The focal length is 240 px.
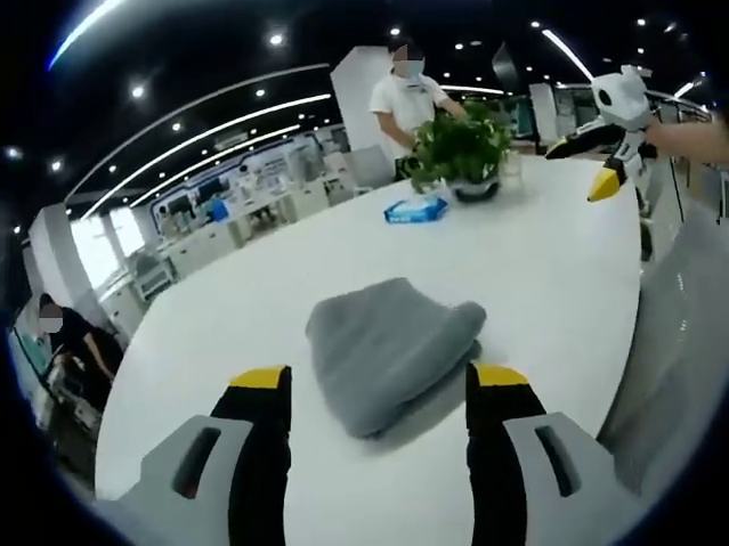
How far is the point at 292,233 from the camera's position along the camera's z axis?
0.94 m

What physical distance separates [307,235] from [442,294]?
0.60 m

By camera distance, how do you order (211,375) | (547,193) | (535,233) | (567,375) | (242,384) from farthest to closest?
(547,193)
(535,233)
(211,375)
(567,375)
(242,384)

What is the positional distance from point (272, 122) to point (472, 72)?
482.0 cm

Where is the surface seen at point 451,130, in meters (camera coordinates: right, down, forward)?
(0.246, -0.407, 0.574)

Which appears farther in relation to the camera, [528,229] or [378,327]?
[528,229]

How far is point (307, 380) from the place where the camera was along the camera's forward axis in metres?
0.28

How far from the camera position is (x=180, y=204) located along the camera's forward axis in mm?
3864

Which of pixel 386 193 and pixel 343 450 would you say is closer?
pixel 343 450

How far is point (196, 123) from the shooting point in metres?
2.94

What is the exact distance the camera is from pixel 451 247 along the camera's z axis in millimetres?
475

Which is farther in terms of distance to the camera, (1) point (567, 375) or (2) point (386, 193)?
(2) point (386, 193)

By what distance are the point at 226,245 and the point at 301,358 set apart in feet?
7.88

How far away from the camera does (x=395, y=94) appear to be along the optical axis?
1305 millimetres

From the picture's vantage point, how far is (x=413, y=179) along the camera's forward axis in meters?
0.70

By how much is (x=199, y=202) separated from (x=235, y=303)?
5.06 m

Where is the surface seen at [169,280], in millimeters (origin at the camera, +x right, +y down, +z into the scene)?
(-2007, 101, 1889)

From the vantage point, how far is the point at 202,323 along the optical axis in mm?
493

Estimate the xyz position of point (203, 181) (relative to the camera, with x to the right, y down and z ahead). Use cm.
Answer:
(-354.2, -194.9, 416.4)

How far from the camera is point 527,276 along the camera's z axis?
0.32 metres

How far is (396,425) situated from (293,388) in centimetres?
14.3

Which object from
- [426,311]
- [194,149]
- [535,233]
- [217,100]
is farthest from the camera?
[194,149]

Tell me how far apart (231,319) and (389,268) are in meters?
0.36
